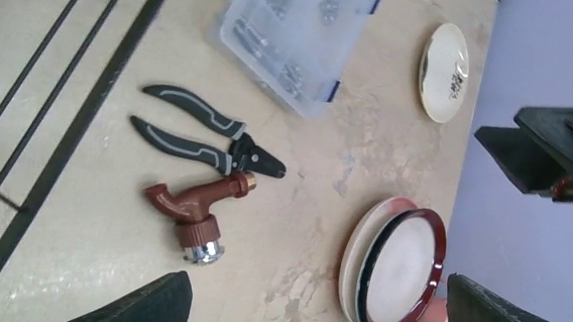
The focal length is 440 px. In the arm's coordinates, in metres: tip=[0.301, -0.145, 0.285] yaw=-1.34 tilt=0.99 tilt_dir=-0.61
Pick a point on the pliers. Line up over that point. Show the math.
Pliers: pixel (248, 157)
Where the gripper would land: (49, 179)
Gap right in the picture: about 0.176 m
Gap up in the picture: about 0.002 m
Picture right, in the arm's axes = (cos(yaw), sin(yaw)) = (cos(-1.34), sin(-1.34)) = (0.229, -0.973)
Picture up, in the arm's axes = (-sin(yaw), cos(yaw)) = (0.973, 0.229)
Move = gap right * picture right + gap up * picture up = 0.176 * (0.229, -0.973) + 0.002 * (0.973, 0.229) = (0.042, -0.171) m
New position = tip + move = (0.301, -0.145) + (0.042, -0.171) = (0.343, -0.316) m
Length of the move = sqrt(0.042^2 + (-0.171)^2) = 0.176 m
Lined up to begin with (within 0.02 m)? 0.176 >= 0.02, so no
